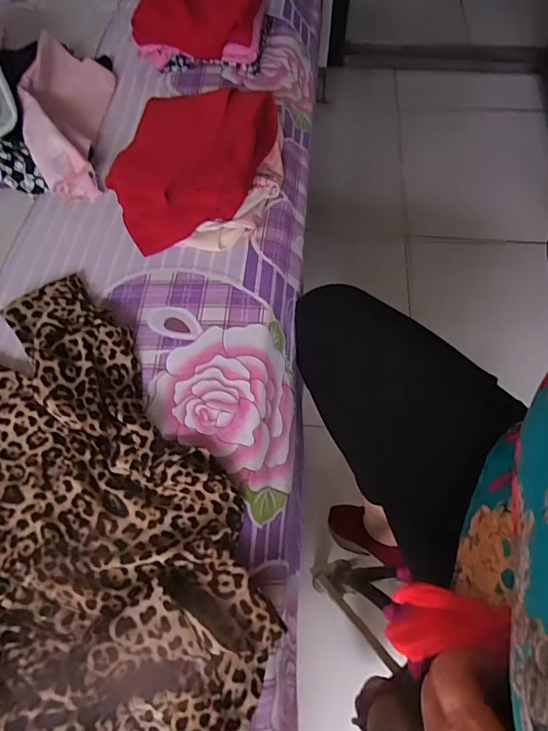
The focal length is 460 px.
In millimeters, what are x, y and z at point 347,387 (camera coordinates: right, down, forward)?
(89, 27, 555)

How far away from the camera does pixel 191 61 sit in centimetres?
72.6

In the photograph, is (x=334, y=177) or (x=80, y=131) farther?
(x=334, y=177)

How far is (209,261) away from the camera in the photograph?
58.0cm

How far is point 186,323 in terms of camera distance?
546 millimetres

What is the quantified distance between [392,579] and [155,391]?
360 mm

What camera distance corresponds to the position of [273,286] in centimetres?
57.1

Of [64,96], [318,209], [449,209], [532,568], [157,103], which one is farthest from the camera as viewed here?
[449,209]

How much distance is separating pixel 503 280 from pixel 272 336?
1101 mm

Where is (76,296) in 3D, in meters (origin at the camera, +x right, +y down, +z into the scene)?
(-0.235, -0.082, 0.543)

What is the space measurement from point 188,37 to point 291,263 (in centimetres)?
39.8

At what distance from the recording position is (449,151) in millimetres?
1647

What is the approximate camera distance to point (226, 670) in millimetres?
387

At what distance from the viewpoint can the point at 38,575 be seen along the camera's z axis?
1.328 feet

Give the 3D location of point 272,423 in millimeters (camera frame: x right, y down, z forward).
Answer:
(-2, 65, 513)

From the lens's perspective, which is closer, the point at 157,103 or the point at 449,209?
the point at 157,103

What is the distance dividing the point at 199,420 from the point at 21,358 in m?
0.228

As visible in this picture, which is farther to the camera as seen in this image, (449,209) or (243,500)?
(449,209)

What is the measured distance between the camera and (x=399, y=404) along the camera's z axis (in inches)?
21.25

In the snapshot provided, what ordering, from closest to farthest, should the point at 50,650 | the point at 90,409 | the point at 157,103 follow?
the point at 50,650 → the point at 90,409 → the point at 157,103

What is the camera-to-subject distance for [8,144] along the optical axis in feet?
2.026

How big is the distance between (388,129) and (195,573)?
5.388ft

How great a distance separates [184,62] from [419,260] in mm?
935
